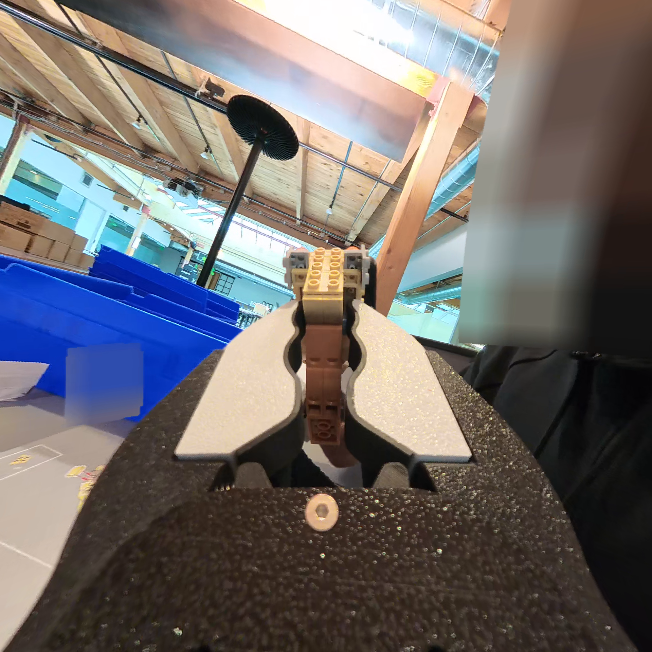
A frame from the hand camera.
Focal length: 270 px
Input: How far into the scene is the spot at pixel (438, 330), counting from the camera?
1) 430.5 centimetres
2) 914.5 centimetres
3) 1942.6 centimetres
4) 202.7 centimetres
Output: 1
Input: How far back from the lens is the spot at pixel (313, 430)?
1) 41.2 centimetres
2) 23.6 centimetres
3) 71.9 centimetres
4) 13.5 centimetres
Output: 4
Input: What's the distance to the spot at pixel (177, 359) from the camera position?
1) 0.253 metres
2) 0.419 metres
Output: 1
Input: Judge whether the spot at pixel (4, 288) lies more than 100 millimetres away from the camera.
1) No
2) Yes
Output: 2
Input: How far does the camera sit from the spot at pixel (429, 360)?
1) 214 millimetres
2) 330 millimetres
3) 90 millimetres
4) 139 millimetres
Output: 3
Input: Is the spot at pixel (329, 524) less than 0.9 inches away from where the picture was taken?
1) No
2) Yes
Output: 1
